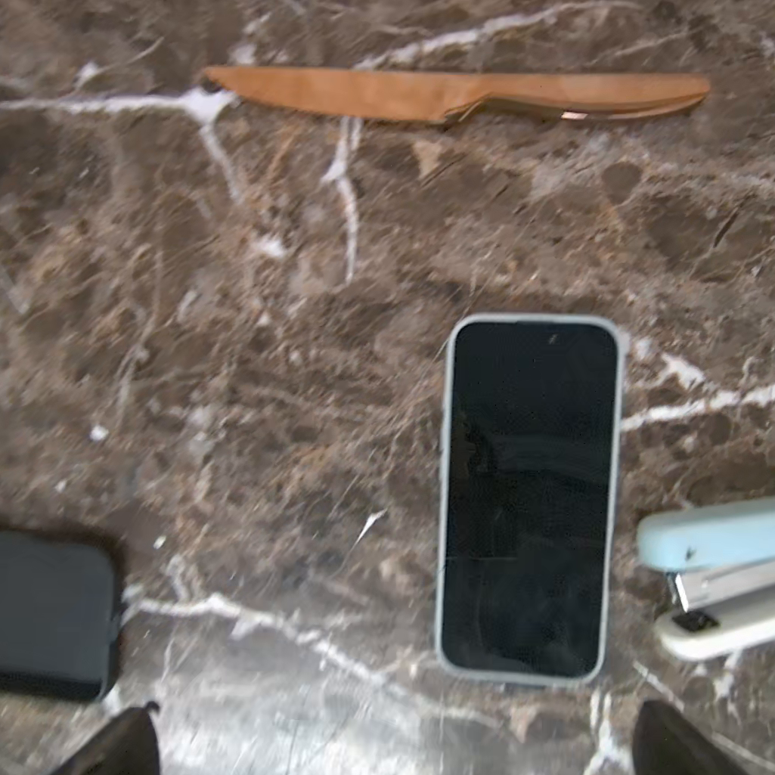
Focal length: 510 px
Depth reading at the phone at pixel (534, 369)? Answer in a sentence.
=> I'd estimate 21.8 cm.
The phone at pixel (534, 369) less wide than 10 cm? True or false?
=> true
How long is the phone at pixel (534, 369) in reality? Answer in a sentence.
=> It measures roughly 15.2 cm.
